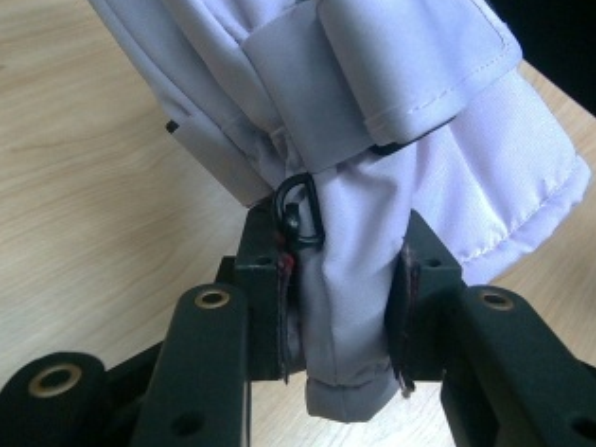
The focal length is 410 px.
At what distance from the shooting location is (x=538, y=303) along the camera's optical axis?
0.843 feet

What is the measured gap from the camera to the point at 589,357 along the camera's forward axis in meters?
0.248

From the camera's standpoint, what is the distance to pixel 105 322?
18.3cm

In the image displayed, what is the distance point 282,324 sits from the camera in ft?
0.271

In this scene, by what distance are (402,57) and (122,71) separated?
9.32 inches

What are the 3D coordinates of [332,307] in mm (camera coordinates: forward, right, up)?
(84, 7, -17)

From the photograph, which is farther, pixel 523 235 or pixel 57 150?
pixel 57 150

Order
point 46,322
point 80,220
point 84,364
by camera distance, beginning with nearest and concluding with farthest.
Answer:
1. point 84,364
2. point 46,322
3. point 80,220

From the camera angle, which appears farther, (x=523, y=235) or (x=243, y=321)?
(x=523, y=235)

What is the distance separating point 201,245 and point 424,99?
163mm

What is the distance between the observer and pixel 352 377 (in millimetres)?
88

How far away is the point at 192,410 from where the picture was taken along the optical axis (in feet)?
0.166

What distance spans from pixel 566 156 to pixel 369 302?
0.083m

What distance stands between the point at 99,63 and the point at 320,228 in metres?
0.236

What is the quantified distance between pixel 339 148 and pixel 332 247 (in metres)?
0.020

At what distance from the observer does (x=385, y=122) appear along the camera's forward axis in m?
0.073

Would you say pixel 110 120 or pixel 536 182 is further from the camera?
pixel 110 120

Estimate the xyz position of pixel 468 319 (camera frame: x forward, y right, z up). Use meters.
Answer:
(0.069, 0.028, -0.016)

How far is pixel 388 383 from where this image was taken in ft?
0.303

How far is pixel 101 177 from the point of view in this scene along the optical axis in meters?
0.218

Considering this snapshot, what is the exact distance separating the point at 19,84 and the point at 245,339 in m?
0.247

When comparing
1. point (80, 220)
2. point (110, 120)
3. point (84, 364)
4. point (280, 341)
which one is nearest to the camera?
point (84, 364)

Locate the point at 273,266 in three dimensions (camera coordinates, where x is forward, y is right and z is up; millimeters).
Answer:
(78, -5, -8)
